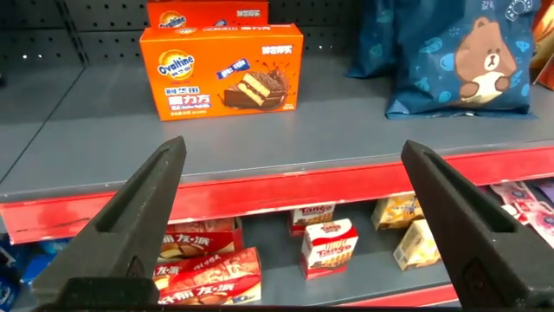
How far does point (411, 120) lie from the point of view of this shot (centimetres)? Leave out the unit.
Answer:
36.7
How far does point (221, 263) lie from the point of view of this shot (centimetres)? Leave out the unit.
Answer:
50.8
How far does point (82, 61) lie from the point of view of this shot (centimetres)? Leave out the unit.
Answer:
43.6
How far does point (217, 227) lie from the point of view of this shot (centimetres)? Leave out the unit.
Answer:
55.4
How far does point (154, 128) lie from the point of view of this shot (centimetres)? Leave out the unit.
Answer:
32.9
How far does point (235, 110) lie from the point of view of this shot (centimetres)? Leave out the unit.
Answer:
34.7
